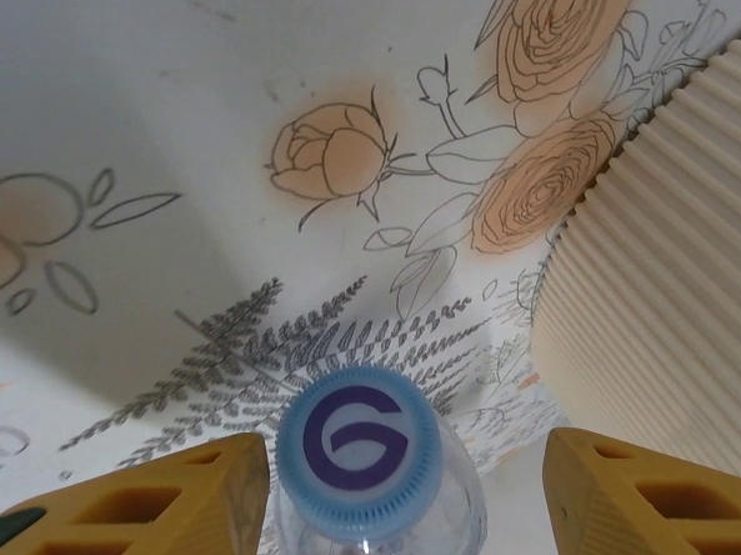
Direction to move the gripper sideways, away from the blue label: right.
From the blue cap located at (359, 441), the spot where the blue label located at (343, 479) is lies, in the camera's frame, 0.3 centimeters to the left, 0.6 centimeters down and 0.3 centimeters back.
